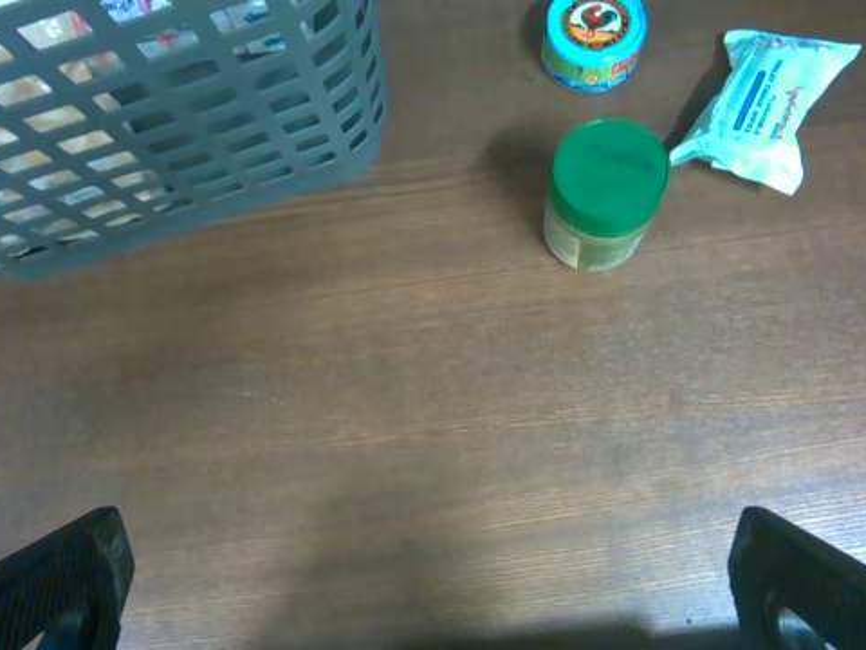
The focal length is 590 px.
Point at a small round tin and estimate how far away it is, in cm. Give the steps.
Location: (596, 27)
Edges: (543, 46), (641, 46)
Size in the image = 641 - 543 = 98 px
True size ≈ 6.9 cm
Distance from the camera = focal length * true size / size in the image = 590 * 6.9 / 98 = 41.5 cm
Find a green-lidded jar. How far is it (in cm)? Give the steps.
Location: (612, 168)
Edges: (578, 268), (627, 121)
Size in the image = sqrt((627 - 578)^2 + (268 - 121)^2) = 155 px
True size ≈ 9.7 cm
Distance from the camera = focal length * true size / size in the image = 590 * 9.7 / 155 = 36.9 cm
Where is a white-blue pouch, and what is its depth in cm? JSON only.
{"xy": [785, 65], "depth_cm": 39.7}
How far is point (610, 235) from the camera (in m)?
0.345
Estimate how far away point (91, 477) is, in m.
0.409
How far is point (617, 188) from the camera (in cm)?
33.3
